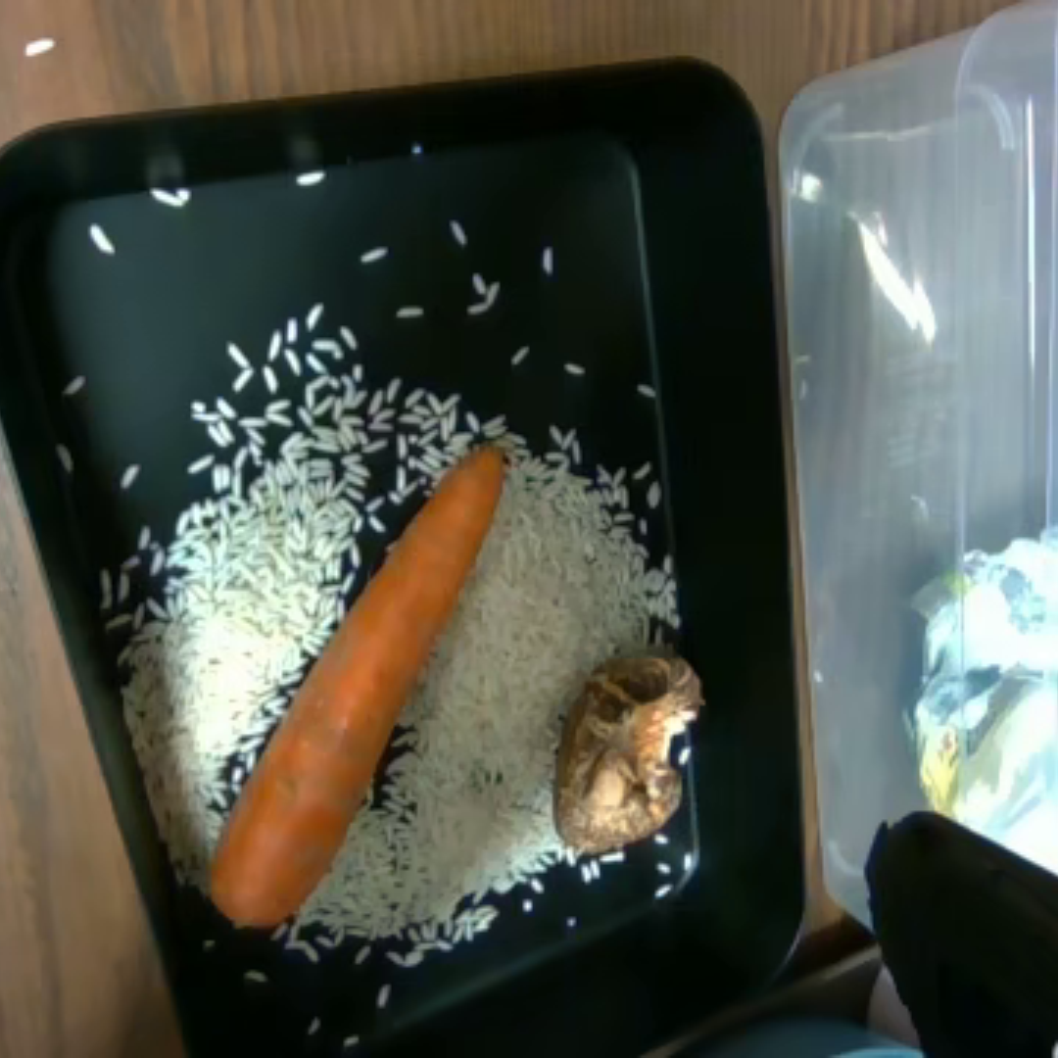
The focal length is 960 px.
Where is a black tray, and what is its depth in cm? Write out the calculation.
Position in the image: (598, 163)
Endpoints: (60, 616), (786, 543)
Span in the image = sqrt((786 - 60)^2 + (616 - 543)^2) = 730 px
Physical span: about 19.0 cm
Distance = focal length * physical span / span in the image = 960 * 19.0 / 730 = 25.0 cm
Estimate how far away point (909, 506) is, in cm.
33.0
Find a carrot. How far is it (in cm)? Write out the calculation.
Position in the image: (304, 794)
Endpoints: (238, 925), (473, 454)
Span in the image = sqrt((473 - 238)^2 + (925 - 454)^2) = 526 px
Physical span: about 13.2 cm
Distance = focal length * physical span / span in the image = 960 * 13.2 / 526 = 24.1 cm
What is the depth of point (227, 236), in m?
0.22
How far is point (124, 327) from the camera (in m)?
0.22
